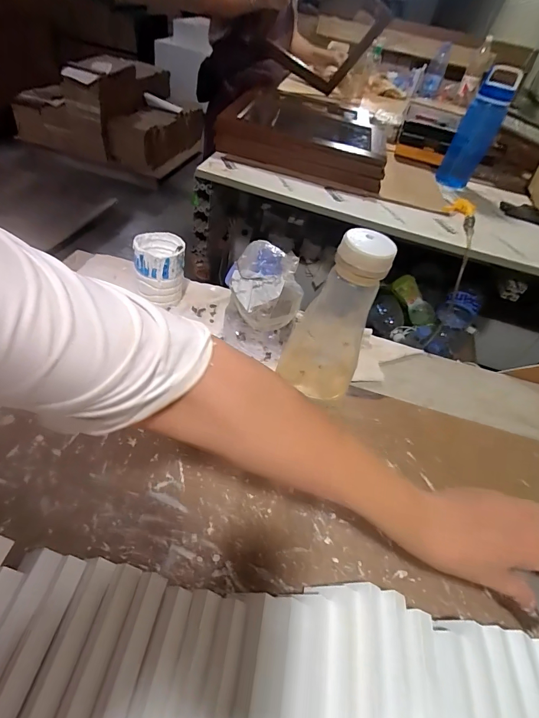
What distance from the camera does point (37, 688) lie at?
0.206 metres

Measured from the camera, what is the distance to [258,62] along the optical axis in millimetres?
1675

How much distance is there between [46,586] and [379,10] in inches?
88.58

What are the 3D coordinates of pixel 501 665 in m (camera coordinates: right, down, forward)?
(0.167, 0.226, 0.268)

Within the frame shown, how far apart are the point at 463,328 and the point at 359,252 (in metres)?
1.118

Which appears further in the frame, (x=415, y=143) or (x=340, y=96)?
(x=340, y=96)

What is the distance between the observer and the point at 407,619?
27.7 centimetres

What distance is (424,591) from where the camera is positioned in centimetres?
33.0

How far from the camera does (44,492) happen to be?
0.314m

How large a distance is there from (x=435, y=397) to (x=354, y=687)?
14.08 inches

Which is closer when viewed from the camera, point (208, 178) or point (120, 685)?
point (120, 685)

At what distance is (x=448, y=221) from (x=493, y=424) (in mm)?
735

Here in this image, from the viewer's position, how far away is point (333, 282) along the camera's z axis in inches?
12.21

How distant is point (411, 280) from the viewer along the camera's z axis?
1.182m

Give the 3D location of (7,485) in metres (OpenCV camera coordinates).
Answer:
(-0.236, 0.115, 0.311)

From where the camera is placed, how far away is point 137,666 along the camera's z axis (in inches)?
8.80

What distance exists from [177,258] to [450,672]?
1.607ft

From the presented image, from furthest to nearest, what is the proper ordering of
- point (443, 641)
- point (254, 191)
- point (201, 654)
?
point (254, 191), point (443, 641), point (201, 654)

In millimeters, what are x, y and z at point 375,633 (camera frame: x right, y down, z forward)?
(76, 204, 266)

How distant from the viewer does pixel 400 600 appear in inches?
11.18

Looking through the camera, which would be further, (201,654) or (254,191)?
(254,191)

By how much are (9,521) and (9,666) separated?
0.110 m

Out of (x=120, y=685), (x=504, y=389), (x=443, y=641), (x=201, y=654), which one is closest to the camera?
(x=120, y=685)
